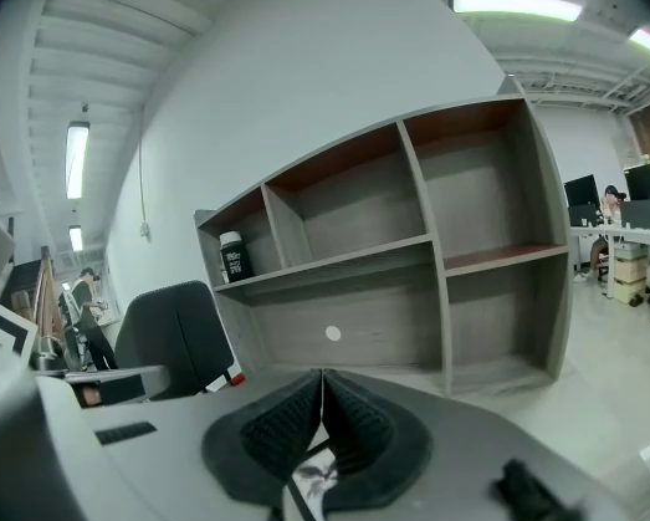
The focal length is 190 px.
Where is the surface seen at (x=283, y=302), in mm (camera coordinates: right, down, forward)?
(-134, 137, 588)

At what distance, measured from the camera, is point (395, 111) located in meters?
0.38

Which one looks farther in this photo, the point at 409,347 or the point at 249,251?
the point at 249,251

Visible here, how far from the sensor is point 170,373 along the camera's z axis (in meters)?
0.44

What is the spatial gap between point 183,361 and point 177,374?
52mm

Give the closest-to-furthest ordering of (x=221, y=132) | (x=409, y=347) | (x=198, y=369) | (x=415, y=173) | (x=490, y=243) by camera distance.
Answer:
(x=415, y=173) < (x=490, y=243) < (x=409, y=347) < (x=198, y=369) < (x=221, y=132)

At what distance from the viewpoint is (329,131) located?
1.494 ft

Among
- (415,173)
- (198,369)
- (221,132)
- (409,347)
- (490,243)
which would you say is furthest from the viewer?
(221,132)

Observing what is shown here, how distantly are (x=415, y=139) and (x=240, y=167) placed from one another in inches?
21.71

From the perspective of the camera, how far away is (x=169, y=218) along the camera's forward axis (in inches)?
34.33

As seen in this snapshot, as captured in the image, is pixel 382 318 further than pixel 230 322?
No

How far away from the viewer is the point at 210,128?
0.65m

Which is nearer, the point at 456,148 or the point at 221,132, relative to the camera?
the point at 456,148

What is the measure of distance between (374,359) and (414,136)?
563 mm

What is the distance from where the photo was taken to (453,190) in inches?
14.00

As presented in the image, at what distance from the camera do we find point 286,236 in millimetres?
434

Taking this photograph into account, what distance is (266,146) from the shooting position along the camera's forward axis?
0.54 m

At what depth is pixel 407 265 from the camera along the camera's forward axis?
16.17 inches

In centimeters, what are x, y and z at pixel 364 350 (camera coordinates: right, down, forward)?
(11.5, 25.6, 49.2)

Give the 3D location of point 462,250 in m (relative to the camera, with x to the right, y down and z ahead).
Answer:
(0.307, -0.028, 0.363)

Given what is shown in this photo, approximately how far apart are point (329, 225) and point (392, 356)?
0.40 meters

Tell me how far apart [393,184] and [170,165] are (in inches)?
45.52

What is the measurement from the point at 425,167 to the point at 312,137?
307 millimetres
